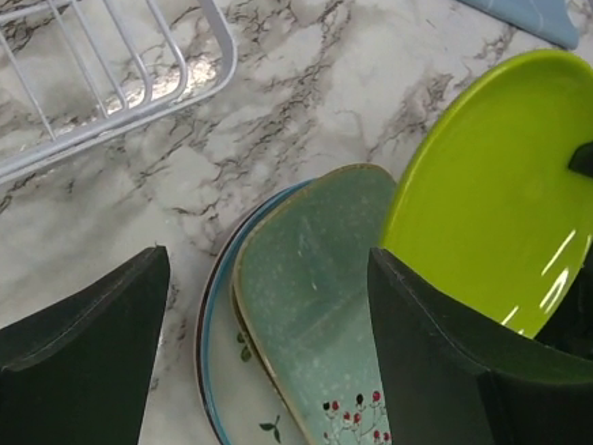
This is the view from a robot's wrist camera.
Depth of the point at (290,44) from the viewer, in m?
0.370 m or so.
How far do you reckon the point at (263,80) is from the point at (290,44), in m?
approx 0.038 m
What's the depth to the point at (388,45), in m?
About 0.425 m from the camera.
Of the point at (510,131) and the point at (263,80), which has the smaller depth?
It's the point at (510,131).
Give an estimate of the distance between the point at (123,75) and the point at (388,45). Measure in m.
That's roughly 0.222 m.
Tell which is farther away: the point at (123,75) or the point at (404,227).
I'd go with the point at (123,75).
